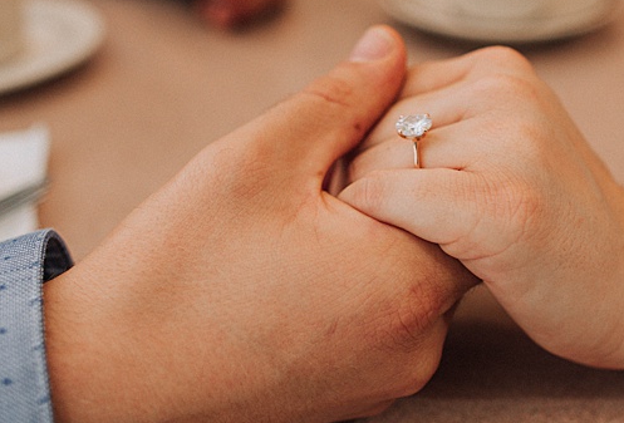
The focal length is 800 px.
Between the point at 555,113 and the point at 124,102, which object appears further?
the point at 124,102

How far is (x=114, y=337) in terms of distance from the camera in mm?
347

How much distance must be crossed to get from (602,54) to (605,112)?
110mm

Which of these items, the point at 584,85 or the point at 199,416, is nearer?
the point at 199,416

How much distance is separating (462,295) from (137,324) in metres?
0.14

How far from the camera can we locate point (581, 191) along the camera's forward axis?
0.36 meters

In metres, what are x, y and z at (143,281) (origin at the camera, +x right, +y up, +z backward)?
(-0.07, -0.03, -0.35)

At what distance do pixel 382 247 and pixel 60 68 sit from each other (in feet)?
1.36

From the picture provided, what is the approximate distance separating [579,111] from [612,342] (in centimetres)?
28

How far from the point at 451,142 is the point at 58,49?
1.48ft

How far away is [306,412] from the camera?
1.17 ft

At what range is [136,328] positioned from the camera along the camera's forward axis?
1.14 feet

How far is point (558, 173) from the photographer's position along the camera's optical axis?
13.9 inches

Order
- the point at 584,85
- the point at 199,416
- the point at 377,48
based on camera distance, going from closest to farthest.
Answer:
the point at 199,416
the point at 377,48
the point at 584,85

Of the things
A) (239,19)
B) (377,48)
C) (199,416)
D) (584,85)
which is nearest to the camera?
(199,416)

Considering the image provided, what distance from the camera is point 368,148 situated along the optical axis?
0.42 metres

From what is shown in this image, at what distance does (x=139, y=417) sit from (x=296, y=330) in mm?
70

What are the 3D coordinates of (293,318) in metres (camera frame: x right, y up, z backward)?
(-0.01, -0.04, -0.35)

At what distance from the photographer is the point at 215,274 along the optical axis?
13.9 inches

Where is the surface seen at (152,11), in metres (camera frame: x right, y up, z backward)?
(-0.16, 0.20, -0.83)

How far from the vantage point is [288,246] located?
0.36 meters

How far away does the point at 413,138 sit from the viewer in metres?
0.39

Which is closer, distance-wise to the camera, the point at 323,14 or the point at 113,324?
the point at 113,324
